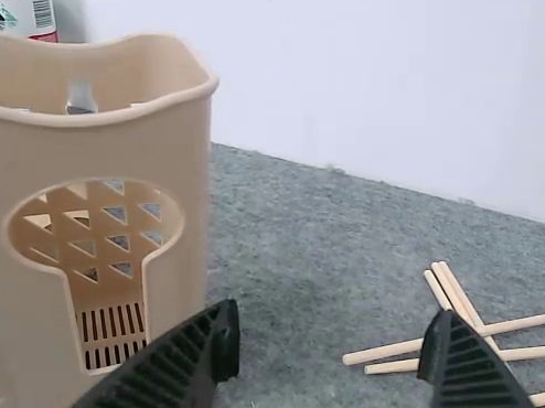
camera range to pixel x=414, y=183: 46.5cm
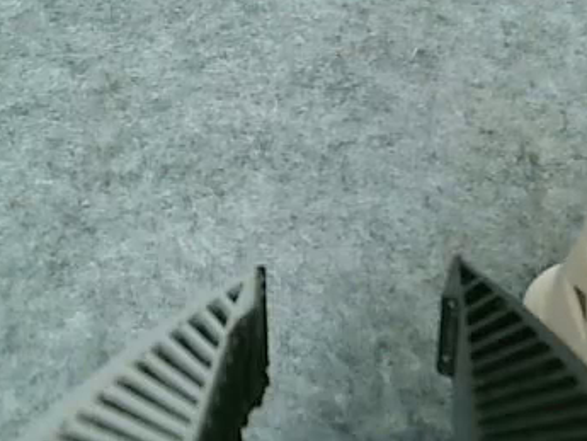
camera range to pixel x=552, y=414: 9.3cm
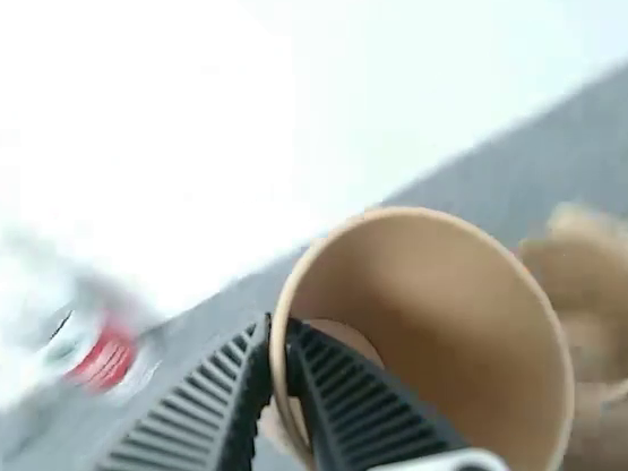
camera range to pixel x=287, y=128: 44.8cm
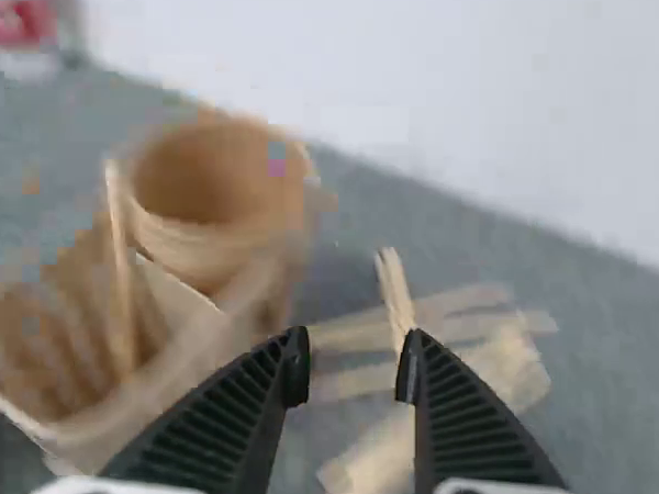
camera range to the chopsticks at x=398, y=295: 41.4cm
